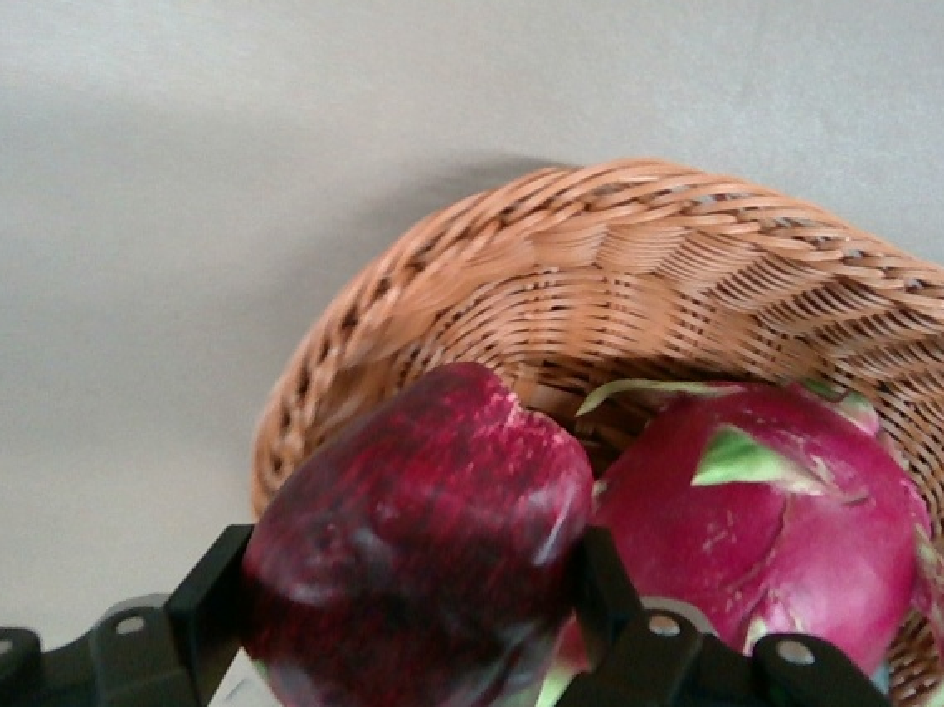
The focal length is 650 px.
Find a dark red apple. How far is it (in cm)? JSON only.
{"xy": [405, 578], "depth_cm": 11.2}
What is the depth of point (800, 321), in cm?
24.7
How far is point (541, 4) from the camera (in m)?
0.23
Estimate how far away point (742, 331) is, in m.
0.26
